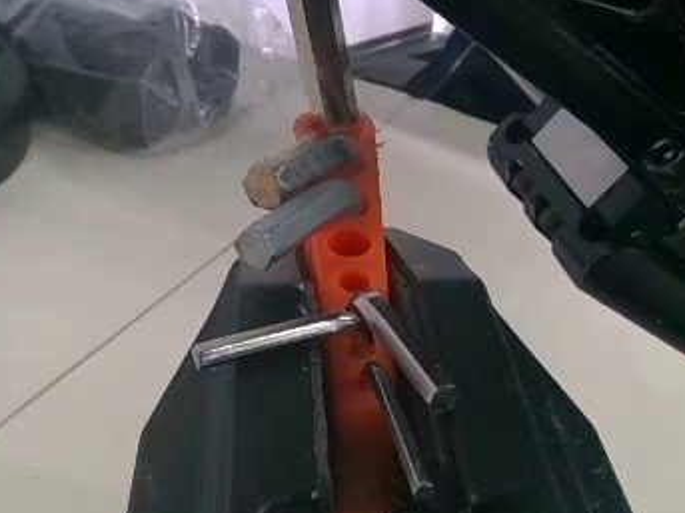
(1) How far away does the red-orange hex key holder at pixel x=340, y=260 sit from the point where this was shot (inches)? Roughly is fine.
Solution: 3 in
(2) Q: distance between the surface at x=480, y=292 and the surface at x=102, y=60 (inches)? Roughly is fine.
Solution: 18 in
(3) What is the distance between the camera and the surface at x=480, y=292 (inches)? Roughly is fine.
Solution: 3 in
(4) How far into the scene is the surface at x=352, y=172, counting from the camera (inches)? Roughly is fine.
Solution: 3 in
